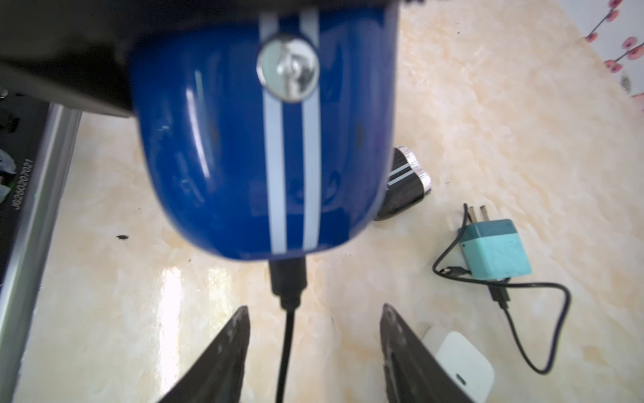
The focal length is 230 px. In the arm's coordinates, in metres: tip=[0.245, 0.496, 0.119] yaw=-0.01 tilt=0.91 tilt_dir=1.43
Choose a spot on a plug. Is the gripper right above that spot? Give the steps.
Plug: pixel (490, 241)
Going straight down, the gripper lands at: (295, 314)
Offset right in the image ≈ 0.164 m
Offset up in the image ≈ 0.055 m
Image right, in the arm's axes = (cos(yaw), sin(yaw)) = (cos(-0.01), sin(-0.01)) = (1.000, -0.010)
Image up, in the arm's axes = (-sin(yaw), cos(yaw)) = (0.010, 1.000)
Move = offset right × image right + offset up × image up = 0.164 × (1.000, -0.010) + 0.055 × (0.010, 1.000) = (0.165, 0.053) m
New position = tip + move = (0.245, 0.496) + (0.165, 0.053) = (0.410, 0.549) m
Length of the move = √(0.165² + 0.053²) = 0.173 m
Lined up (within 0.02 m)? 0.173 ≥ 0.02, so no
